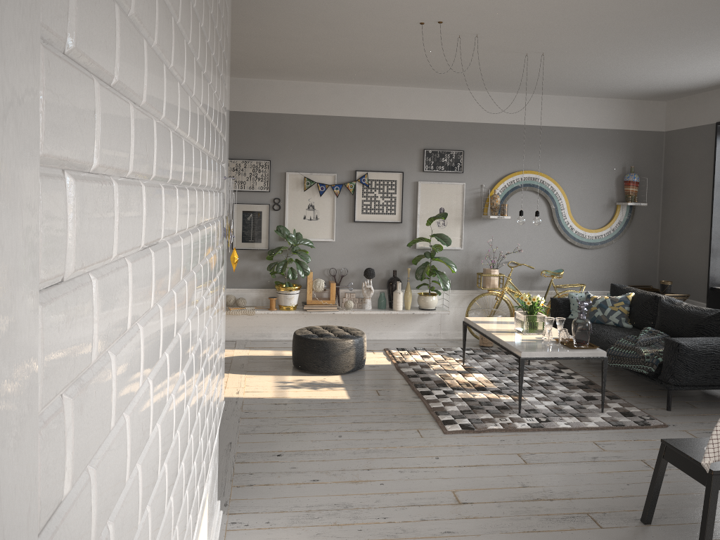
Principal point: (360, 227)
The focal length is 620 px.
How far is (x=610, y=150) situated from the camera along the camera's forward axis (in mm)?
7745

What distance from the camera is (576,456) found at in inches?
162

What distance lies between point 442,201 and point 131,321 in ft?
21.8

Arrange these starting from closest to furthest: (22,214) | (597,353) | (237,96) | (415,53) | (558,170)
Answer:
(22,214) → (597,353) → (415,53) → (237,96) → (558,170)

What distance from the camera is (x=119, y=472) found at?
0.91 m

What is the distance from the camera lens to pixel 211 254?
2.34m

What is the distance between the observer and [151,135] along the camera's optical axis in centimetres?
109

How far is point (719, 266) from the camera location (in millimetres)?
6956

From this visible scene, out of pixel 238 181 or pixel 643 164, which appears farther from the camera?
pixel 643 164

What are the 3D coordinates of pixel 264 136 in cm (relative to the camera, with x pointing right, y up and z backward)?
(-109, 104, -713)

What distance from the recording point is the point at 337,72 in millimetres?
6583

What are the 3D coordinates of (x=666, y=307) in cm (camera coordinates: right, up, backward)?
(295, -77, -598)

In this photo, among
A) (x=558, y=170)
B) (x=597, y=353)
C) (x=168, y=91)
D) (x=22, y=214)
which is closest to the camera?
(x=22, y=214)

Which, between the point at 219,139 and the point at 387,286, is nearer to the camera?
the point at 219,139

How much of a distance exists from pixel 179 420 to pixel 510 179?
6504 mm

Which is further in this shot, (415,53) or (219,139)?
(415,53)

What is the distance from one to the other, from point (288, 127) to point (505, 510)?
493 cm

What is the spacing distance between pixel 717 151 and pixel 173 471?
713 cm

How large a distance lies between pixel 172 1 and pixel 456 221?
639 centimetres

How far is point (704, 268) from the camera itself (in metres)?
7.08

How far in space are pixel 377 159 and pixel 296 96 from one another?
1187mm

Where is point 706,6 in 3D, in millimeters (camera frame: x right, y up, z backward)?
(2297, 1465, -4127)

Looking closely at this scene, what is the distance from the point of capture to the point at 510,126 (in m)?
7.55
